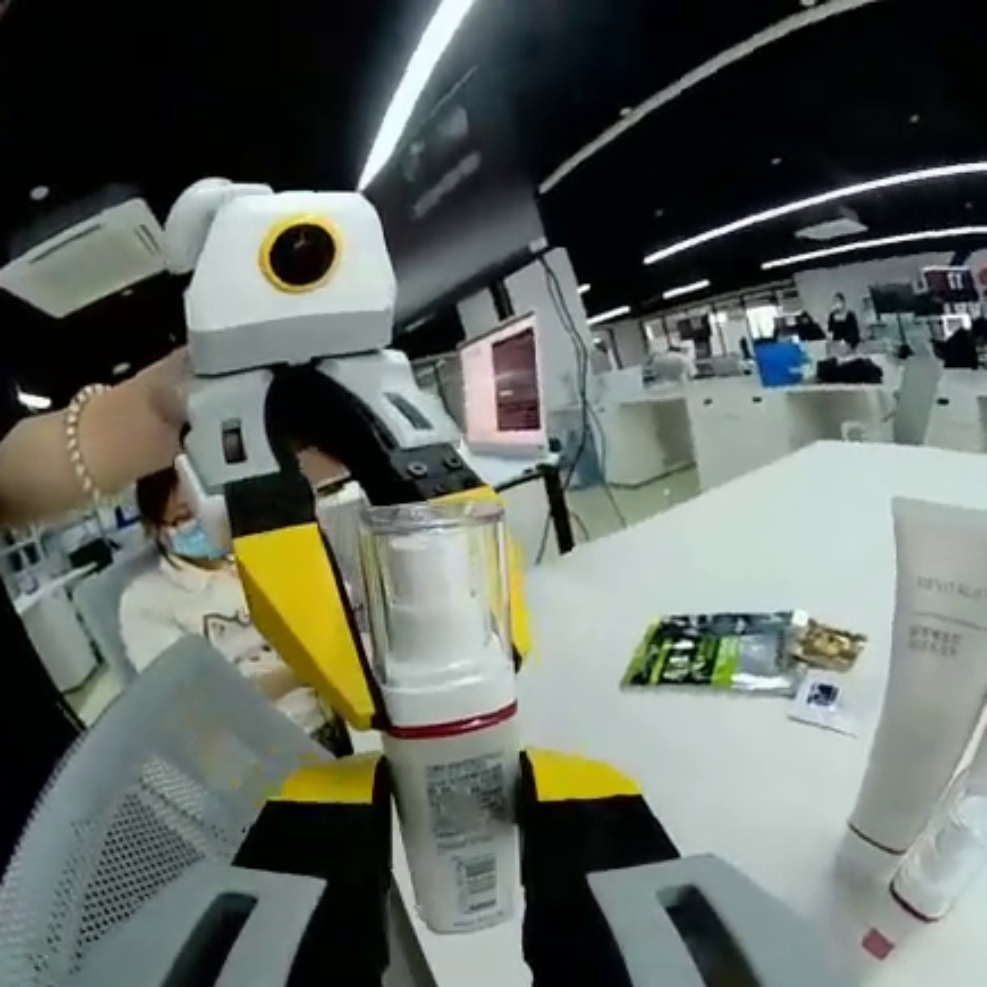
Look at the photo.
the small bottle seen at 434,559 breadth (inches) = 1.1
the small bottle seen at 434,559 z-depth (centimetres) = 9.2
